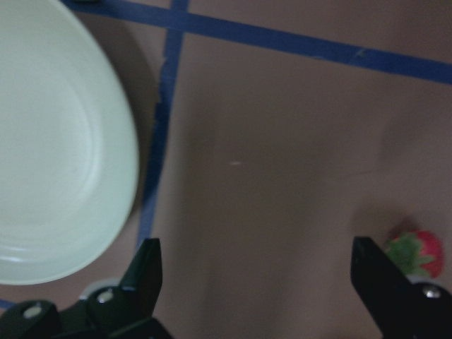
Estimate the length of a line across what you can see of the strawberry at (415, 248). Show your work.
True size ≈ 2.7 cm
Edge pixels: (413, 274), (418, 229)
Apparent size = √((418 − 413)² + (274 − 229)²) = 45 px
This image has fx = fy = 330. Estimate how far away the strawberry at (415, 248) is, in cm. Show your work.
Distance = focal length × true size ÷ apparent size = 330 × 2.7 ÷ 45 = 19.8 cm
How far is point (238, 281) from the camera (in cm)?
24.0
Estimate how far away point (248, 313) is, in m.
0.250
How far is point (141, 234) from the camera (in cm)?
23.3
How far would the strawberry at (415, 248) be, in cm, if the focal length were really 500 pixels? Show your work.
Distance = focal length × true size ÷ apparent size = 500 × 2.7 ÷ 45 = 30.0 cm
